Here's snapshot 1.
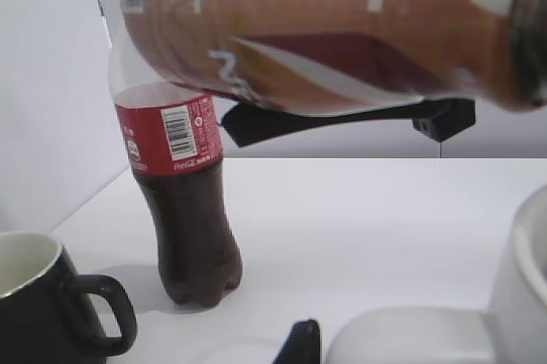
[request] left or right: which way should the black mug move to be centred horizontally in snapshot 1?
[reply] right
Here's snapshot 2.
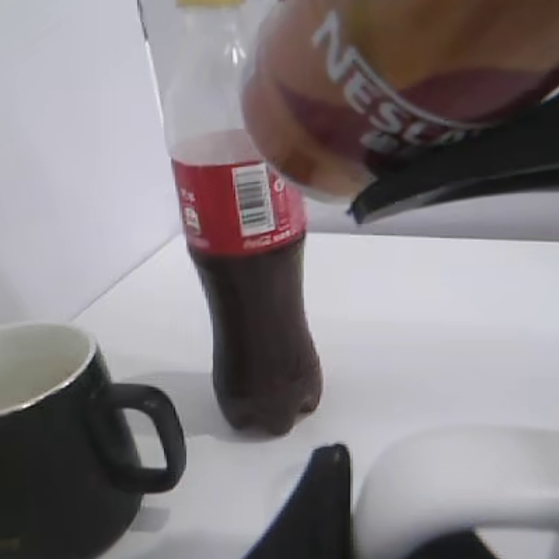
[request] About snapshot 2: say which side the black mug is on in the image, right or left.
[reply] left
